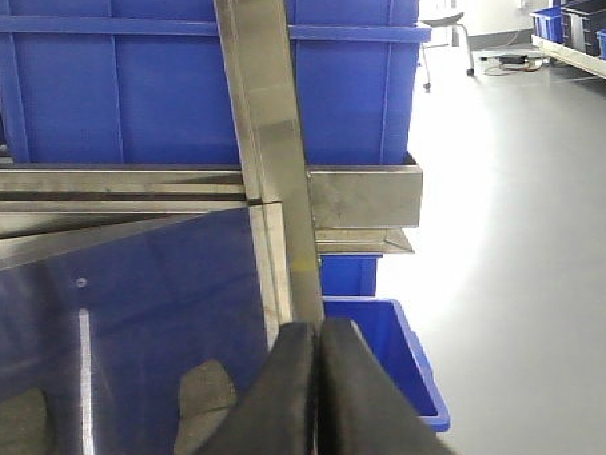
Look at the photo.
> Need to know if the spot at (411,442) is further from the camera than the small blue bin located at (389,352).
No.
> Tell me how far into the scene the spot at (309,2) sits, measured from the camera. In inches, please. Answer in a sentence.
From the viewpoint of this photo, the spot at (309,2) is 27.3 in away.
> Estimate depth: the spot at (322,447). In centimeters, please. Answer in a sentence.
The z-distance from the camera to the spot at (322,447) is 9.9 cm.
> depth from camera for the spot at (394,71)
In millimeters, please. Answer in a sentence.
Along the camera's viewing axis, the spot at (394,71) is 736 mm out.
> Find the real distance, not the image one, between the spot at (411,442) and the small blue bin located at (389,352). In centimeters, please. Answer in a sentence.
The spot at (411,442) and the small blue bin located at (389,352) are 126.2 cm apart.
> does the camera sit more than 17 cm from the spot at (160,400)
Yes.
